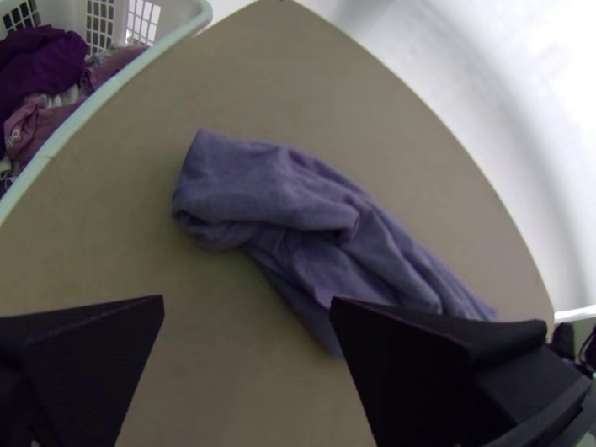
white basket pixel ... (x=54, y=137)
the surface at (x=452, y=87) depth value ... 18.8 inches
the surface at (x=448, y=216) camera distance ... 15.8 inches
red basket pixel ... no red basket in view
